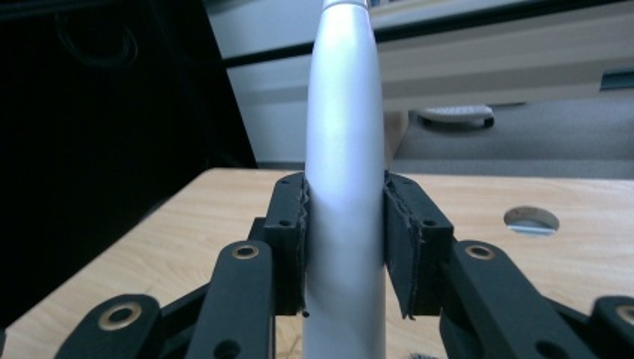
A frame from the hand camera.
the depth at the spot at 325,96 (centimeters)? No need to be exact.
Depth: 10 centimeters.
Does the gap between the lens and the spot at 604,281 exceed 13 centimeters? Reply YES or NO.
YES
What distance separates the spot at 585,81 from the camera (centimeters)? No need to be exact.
That's 112 centimeters.
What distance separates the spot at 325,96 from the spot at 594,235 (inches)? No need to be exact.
Close to 14 inches.
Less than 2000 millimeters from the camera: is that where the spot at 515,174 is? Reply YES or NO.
YES
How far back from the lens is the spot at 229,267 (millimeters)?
The camera is 65 millimeters from the spot at 229,267.
